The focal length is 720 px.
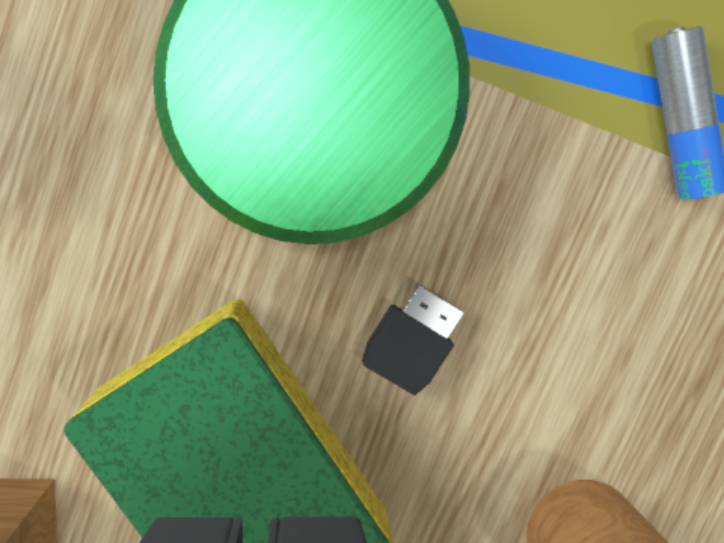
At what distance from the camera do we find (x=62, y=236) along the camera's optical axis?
0.22 m

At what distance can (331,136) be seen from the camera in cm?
19.2

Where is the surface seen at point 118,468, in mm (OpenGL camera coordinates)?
(-69, -56, -201)

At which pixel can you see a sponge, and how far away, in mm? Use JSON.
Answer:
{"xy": [220, 436], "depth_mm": 202}

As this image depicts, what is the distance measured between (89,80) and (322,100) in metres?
0.08

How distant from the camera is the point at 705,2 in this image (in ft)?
0.76

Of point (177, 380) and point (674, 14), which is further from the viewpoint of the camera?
point (674, 14)

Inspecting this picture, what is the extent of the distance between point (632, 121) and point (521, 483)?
0.12 m

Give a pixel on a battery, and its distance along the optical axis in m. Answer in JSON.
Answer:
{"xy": [690, 113], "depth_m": 0.222}

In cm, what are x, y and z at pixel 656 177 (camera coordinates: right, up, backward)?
(9.4, 3.0, -23.7)

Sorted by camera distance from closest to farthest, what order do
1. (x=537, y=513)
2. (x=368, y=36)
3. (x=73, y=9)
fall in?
(x=368, y=36) → (x=73, y=9) → (x=537, y=513)

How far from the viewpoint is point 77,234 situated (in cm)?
22.4

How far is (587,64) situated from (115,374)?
0.590 ft

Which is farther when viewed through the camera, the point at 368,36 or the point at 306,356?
the point at 306,356

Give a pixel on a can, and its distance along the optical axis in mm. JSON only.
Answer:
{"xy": [311, 109], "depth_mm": 191}

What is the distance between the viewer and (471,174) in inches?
9.14

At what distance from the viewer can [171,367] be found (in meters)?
0.20

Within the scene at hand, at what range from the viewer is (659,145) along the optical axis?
0.24 m

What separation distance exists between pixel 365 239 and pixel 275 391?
5.9 centimetres

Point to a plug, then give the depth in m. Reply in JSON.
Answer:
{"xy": [412, 340], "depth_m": 0.229}

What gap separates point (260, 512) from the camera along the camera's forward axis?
0.678 feet
